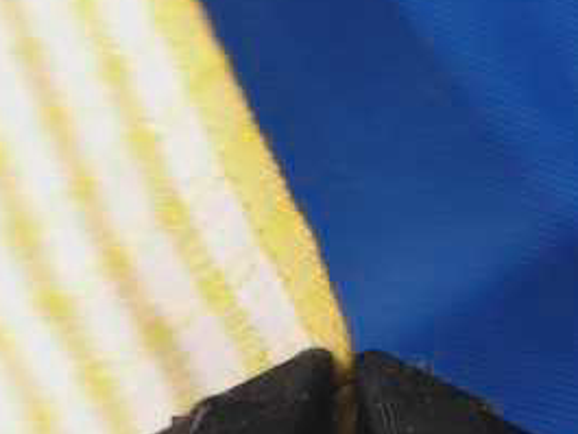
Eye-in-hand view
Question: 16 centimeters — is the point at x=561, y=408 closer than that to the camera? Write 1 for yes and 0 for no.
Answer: 0

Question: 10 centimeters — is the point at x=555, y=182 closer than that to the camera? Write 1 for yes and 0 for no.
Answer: 0

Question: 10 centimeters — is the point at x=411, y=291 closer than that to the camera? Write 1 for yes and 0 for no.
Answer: 0

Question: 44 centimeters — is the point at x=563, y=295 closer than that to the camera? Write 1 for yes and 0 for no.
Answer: 1

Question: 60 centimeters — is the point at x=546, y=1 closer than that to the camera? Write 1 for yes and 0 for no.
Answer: 1

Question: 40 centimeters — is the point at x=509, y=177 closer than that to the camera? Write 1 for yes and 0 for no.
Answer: 1

